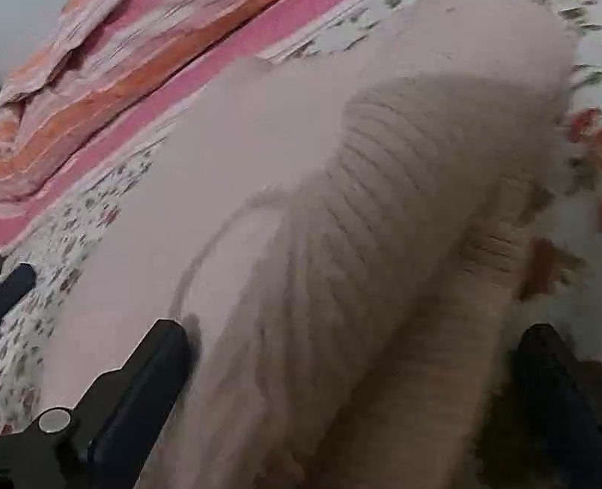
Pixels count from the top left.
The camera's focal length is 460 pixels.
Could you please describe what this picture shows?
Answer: A pale pink knitted item with ribbed parts lies on a floral-patterned fabric, with black gripper fingers at the lower edges and a striped cloth in the upper left.
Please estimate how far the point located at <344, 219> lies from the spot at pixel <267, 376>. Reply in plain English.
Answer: My estimate is 3.4 centimeters.
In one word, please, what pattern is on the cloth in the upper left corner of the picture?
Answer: Stripes
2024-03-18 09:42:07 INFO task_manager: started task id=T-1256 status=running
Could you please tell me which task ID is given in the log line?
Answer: T-1256
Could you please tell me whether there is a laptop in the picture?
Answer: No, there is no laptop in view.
